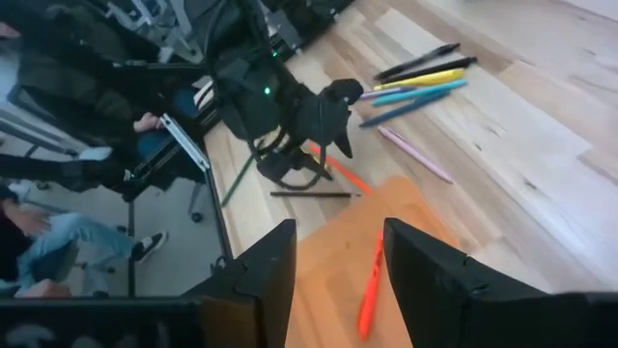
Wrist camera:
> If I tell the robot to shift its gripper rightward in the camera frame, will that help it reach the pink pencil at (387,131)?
yes
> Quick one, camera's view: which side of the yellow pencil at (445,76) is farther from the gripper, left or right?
right
